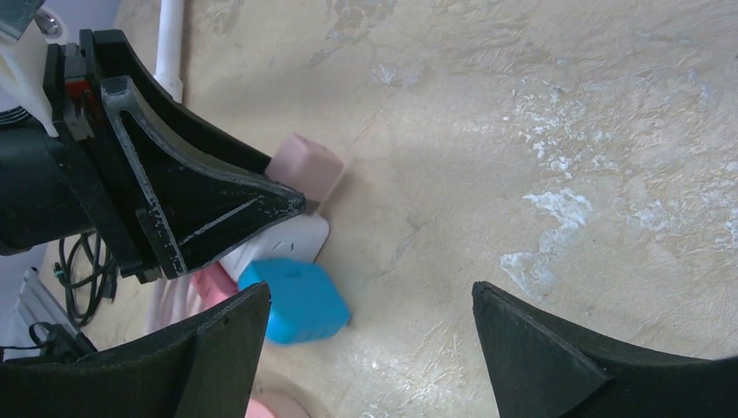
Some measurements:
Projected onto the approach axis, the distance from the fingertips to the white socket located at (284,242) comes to 7.2 centimetres.
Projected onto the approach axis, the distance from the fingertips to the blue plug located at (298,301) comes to 3.1 centimetres.
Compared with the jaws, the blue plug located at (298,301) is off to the left.
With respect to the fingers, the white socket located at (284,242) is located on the left.
